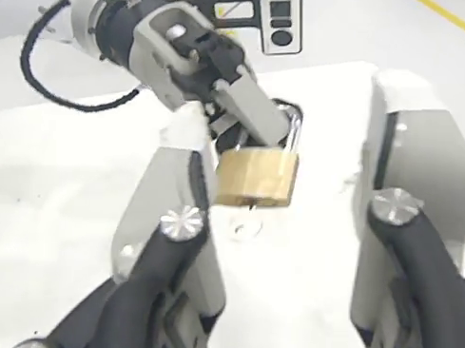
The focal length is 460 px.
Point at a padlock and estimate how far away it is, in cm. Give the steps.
Position in the image: (258, 177)
Edges: (225, 151), (297, 157)
Size in the image = √((297 - 225)² + (157 - 151)²) = 72 px
Actual size ≈ 3.8 cm
Depth = focal length · actual size / size in the image = 460 · 3.8 / 72 = 24.3 cm
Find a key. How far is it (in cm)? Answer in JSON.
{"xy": [246, 230], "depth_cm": 47.1}
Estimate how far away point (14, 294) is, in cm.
40.1
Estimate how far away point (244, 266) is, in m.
0.432
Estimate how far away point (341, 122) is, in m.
0.643
